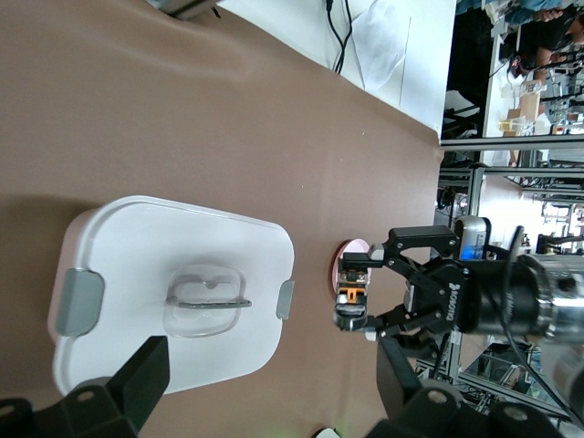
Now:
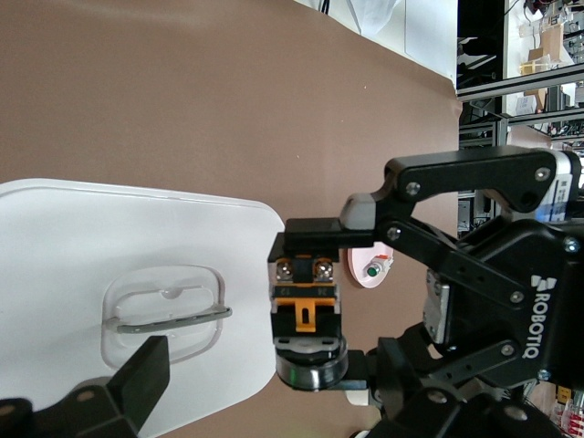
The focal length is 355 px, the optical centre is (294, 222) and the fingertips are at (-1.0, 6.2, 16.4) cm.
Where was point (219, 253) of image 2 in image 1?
[245, 259]
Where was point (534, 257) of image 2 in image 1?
[450, 275]
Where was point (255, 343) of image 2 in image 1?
[260, 331]
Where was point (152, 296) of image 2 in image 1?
[198, 285]
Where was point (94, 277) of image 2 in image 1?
[165, 267]
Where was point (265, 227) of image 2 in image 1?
[278, 243]
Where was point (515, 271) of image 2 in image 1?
[442, 281]
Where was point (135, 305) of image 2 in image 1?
[187, 289]
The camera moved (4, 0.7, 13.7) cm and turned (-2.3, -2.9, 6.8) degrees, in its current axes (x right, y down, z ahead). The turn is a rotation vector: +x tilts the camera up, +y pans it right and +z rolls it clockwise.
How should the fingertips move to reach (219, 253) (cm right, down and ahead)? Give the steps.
Match in image 1: (245, 259)
Lens distortion: small
With the camera's turn undone = (245, 259) rotated by (2.3, 2.9, -6.8) degrees = (267, 249)
Disparity in x = 267 − 219 = 48 px
Pixels from centre = 267 − 294 = -27 px
Depth = (focal length × move right − pixels from centre × move ahead) / disparity = (355 × 4 − (-27) × 13.7) / 48 = (1420 − (-369.9)) / 48 = 1789.9 / 48 = 37.3 cm
Right of the camera = (x − centre x) × depth / focal length = (219 − 294) × 37.3 / 355 = -7.9 cm
Down from the camera = (y − centre y) × depth / focal length = (253 − 222) × 37.3 / 355 = 3.3 cm
From the fingertips = (right, down, depth) − fingertips = (-7.9, 3.3, 37.3) − (-1.0, 6.2, 16.4) = (-6.9, -2.9, 20.9) cm
Is that point where the fingertips would close? no
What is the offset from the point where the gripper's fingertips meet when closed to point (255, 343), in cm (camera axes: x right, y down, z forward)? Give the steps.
Match in image 1: (260, 331)
Lens distortion: small
With the camera's turn undone = (260, 331) rotated by (2.3, 2.9, -6.8) degrees = (290, 317)
Disparity in x = 290 − 255 = 35 px
Pixels from centre = 290 − 294 = -4 px
Depth = (focal length × move right − pixels from centre × move ahead) / disparity = (355 × 4 − (-4) × 13.7) / 35 = (1420 − (-54.8)) / 35 = 1474.8 / 35 = 42.1 cm
Right of the camera = (x − centre x) × depth / focal length = (255 − 294) × 42.1 / 355 = -4.6 cm
Down from the camera = (y − centre y) × depth / focal length = (343 − 222) × 42.1 / 355 = 14.3 cm
From the fingertips = (right, down, depth) − fingertips = (-4.6, 14.3, 42.1) − (-1.0, 6.2, 16.4) = (-3.6, 8.1, 25.7) cm
Is that point where the fingertips would close? no
